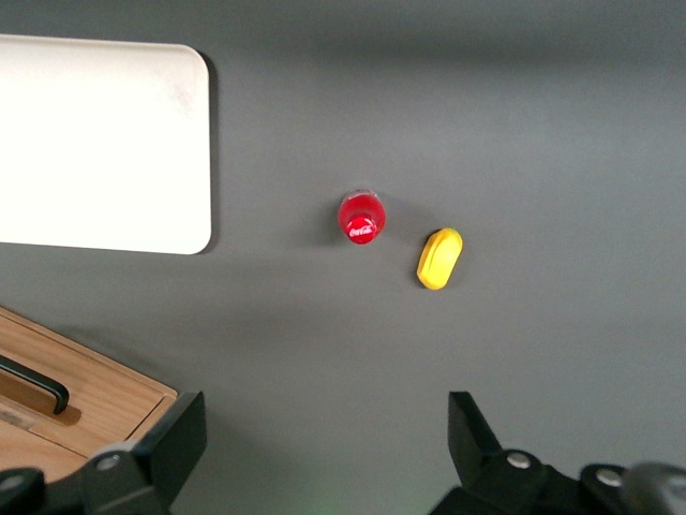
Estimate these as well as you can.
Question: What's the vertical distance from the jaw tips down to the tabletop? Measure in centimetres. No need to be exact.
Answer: Around 42 centimeters.

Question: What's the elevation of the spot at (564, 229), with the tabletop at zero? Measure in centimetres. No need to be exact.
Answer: Around 0 centimeters.

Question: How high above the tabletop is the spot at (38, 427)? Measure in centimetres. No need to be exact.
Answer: Around 16 centimeters.

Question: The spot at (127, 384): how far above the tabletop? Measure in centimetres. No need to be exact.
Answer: Around 4 centimeters.

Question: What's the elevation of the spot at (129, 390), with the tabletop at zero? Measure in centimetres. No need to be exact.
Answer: Around 4 centimeters.

